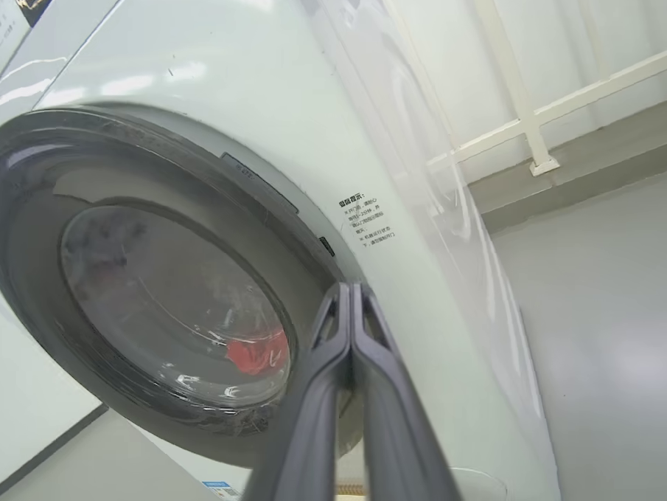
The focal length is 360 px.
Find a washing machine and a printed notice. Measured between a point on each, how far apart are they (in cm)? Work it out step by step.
Washing machine: pixel (163, 166), depth ~ 26.2 cm
Printed notice: pixel (363, 212), depth ~ 30.0 cm
Difference in the image plane ~ 15.1 cm
Depth difference = 30.0 - 26.2 = 3.8 cm
Straight-line distance = sqrt(difference in the image plane**2 + depth difference**2) = sqrt(15.1**2 + 3.8**2) = 15.6 cm
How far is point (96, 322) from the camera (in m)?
0.496
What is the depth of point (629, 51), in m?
0.983
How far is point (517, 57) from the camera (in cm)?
107.5
